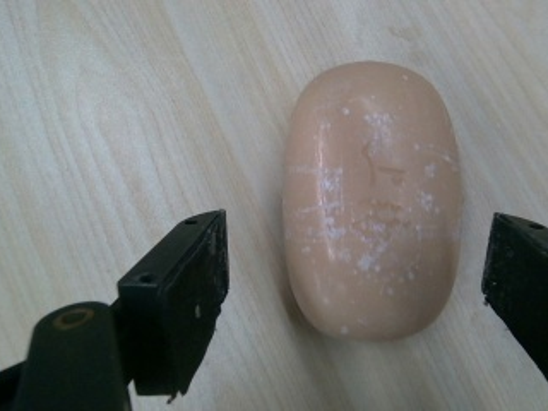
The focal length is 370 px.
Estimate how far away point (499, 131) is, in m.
0.144
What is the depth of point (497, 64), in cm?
14.6
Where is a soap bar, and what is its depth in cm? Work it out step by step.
Location: (372, 184)
Opposite edges: (372, 62), (372, 339)
Apparent size = 339 − 62 = 277 px
Physical size ≈ 8.9 cm
Depth = focal length × physical size / apparent size = 370 × 8.9 / 277 = 11.9 cm
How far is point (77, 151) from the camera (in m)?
0.135
